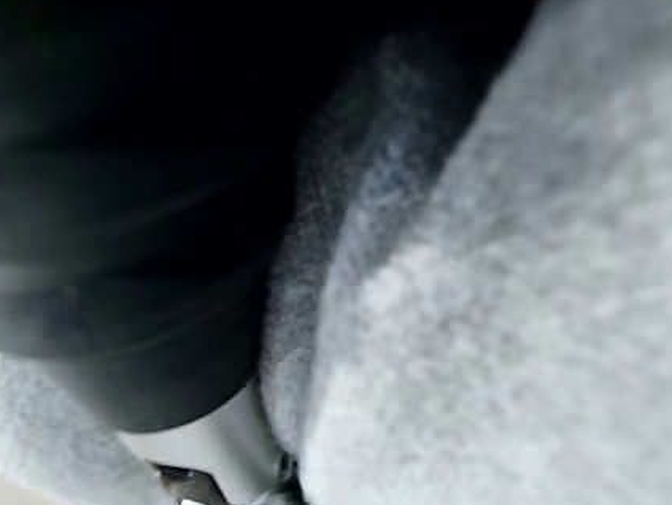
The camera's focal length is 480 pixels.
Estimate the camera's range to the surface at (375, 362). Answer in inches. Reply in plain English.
The distance from the camera to the surface at (375, 362) is 2.5 inches.
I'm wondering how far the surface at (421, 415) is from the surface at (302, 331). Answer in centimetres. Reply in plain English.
The 3D distance between the surface at (302, 331) and the surface at (421, 415) comes to 2.1 centimetres.
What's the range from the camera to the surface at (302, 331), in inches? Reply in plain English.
From where the picture was taken, the surface at (302, 331) is about 2.8 inches away.
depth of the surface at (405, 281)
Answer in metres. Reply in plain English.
Looking through the camera, the surface at (405, 281) is about 0.063 metres away.
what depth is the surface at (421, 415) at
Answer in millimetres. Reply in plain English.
Along the camera's viewing axis, the surface at (421, 415) is 61 millimetres out.
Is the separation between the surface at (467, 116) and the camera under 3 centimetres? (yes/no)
no
